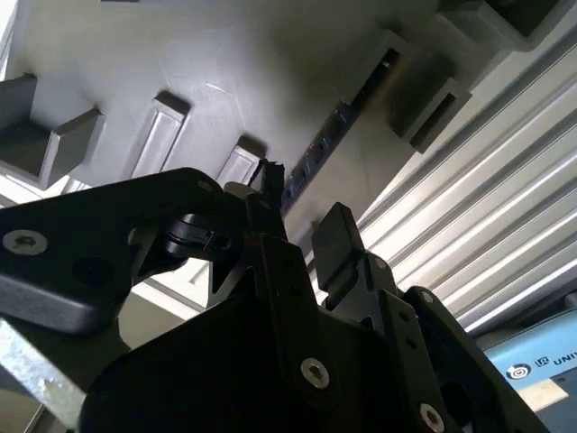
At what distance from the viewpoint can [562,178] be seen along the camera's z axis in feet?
0.714

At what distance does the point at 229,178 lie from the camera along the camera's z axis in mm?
203

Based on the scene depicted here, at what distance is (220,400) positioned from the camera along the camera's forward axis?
0.060 meters

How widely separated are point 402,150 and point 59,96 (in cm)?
18.6

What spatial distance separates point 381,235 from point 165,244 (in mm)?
172

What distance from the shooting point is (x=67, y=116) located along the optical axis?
0.623ft

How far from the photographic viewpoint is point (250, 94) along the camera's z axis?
0.185 meters

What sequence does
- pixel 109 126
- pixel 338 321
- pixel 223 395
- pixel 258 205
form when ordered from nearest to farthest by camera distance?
1. pixel 223 395
2. pixel 338 321
3. pixel 258 205
4. pixel 109 126

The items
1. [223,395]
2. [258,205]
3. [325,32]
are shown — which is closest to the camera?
[223,395]

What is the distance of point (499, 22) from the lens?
13.5 cm

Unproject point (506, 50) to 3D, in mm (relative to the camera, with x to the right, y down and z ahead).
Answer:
(112, -84, 180)

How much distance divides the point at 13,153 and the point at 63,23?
0.067 m

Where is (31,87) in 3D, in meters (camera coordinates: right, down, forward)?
(-0.131, -0.065, 0.180)

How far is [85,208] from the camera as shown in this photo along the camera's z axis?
7.8 centimetres

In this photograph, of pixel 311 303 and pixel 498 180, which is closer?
pixel 311 303

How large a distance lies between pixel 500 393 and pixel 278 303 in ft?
0.189

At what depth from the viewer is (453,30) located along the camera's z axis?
17.0cm

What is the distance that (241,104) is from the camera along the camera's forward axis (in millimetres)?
187

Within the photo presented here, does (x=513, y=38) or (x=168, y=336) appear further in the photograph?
(x=513, y=38)

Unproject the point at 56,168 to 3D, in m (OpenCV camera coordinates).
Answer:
(-0.112, -0.023, 0.172)

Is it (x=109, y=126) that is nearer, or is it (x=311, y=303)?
(x=311, y=303)

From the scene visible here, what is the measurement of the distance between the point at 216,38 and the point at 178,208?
113 mm

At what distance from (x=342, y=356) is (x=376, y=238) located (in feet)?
0.556
